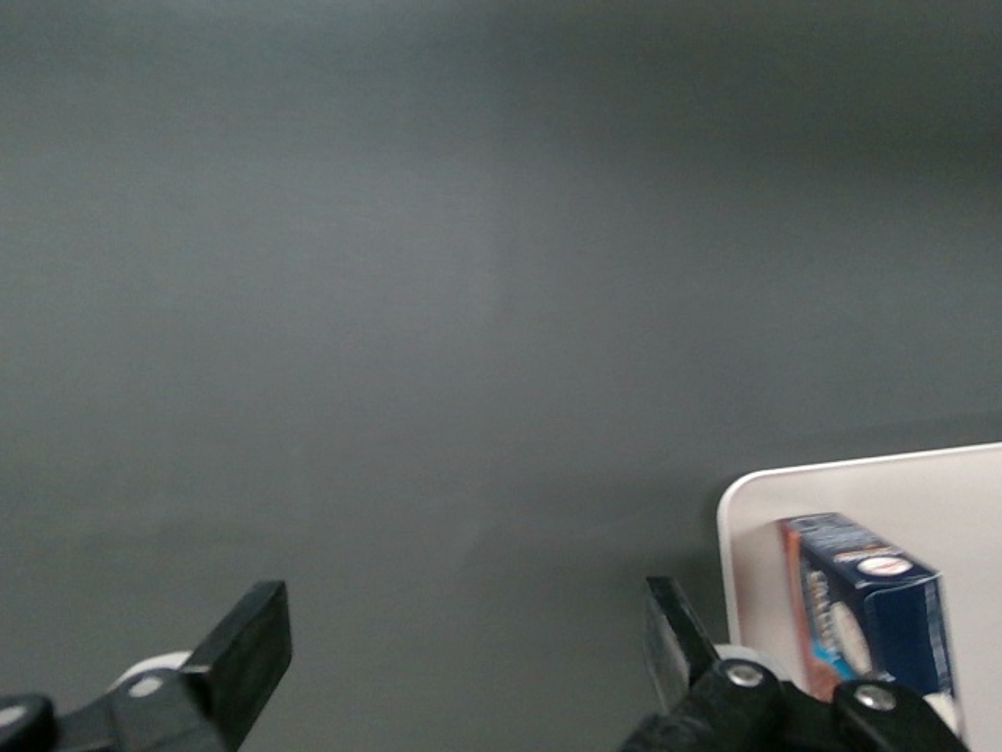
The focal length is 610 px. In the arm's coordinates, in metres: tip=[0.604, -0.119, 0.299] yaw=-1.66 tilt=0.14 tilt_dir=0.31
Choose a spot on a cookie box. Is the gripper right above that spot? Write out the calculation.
Cookie box: pixel (880, 614)
Where the gripper would land: (508, 439)
Error right in the image ~ 0.207 m
Error up in the image ~ -0.080 m
Image right, in the arm's axes = (cos(yaw), sin(yaw)) = (cos(-1.66), sin(-1.66)) = (-0.089, -0.996)
Image up, in the arm's axes = (-sin(yaw), cos(yaw)) = (0.996, -0.089)
Move = error right * image right + error up * image up = 0.207 * (-0.089, -0.996) + (-0.080) * (0.996, -0.089) = (-0.098, -0.199) m
New position = tip + move = (0.604, -0.119) + (-0.098, -0.199) = (0.506, -0.318) m
Distance to move = sqrt((-0.098)**2 + (-0.199)**2) = 0.222 m
Lined up (within 0.02 m)? 0.222 >= 0.02, so no
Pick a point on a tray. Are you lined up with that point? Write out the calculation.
Tray: pixel (755, 525)
Where the gripper would land: (508, 439)
Error right in the image ~ 0.182 m
Error up in the image ~ -0.064 m
Image right, in the arm's axes = (cos(yaw), sin(yaw)) = (cos(-1.66), sin(-1.66)) = (-0.089, -0.996)
Image up, in the arm's axes = (-sin(yaw), cos(yaw)) = (0.996, -0.089)
Move = error right * image right + error up * image up = 0.182 * (-0.089, -0.996) + (-0.064) * (0.996, -0.089) = (-0.080, -0.176) m
New position = tip + move = (0.604, -0.119) + (-0.080, -0.176) = (0.524, -0.295) m
Distance to move = sqrt((-0.080)**2 + (-0.176)**2) = 0.193 m
Lined up (within 0.02 m)? 0.193 >= 0.02, so no
